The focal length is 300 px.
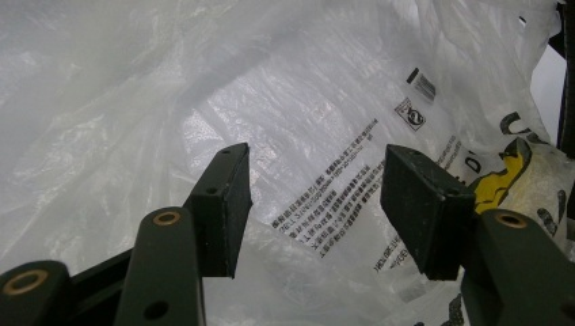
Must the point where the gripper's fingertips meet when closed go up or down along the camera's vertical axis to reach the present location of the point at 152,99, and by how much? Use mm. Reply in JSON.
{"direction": "up", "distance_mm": 33}

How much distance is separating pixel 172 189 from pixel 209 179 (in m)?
0.056

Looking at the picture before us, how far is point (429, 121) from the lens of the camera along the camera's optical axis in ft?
0.712

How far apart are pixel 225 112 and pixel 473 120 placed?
195mm

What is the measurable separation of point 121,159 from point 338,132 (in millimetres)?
117

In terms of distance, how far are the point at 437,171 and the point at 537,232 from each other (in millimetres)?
27

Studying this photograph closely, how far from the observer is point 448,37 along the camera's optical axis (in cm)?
26.6

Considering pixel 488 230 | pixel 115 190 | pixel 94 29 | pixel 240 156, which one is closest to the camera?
pixel 488 230

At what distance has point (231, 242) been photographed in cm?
8.0

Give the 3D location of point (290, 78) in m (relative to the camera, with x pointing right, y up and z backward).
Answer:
(0.002, 0.053, -0.183)

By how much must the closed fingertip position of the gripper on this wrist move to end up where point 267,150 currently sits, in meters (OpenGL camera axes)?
(-0.020, 0.009, -0.044)

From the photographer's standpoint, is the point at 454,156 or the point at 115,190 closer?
the point at 115,190

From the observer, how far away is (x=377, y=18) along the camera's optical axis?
9.75 inches

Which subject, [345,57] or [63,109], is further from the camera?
[345,57]

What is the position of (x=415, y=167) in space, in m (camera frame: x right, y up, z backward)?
(0.039, -0.001, -0.089)

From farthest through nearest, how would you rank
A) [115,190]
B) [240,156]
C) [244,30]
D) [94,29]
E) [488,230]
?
[244,30] → [94,29] → [115,190] → [240,156] → [488,230]

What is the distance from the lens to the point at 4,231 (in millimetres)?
103

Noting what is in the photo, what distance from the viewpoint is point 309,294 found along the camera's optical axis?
0.432 ft

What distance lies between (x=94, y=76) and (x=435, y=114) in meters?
0.222

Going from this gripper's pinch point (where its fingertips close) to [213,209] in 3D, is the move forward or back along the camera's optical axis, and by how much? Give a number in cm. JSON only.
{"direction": "back", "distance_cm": 3.7}

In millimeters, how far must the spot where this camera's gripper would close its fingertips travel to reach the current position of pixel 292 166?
46

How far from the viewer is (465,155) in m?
0.214

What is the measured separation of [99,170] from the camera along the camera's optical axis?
0.122 meters

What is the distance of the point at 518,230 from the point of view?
0.219 ft

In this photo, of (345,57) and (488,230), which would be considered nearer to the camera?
(488,230)

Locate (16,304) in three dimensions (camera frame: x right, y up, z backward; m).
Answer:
(-0.045, -0.023, -0.048)

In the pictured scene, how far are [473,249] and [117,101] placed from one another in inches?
5.90
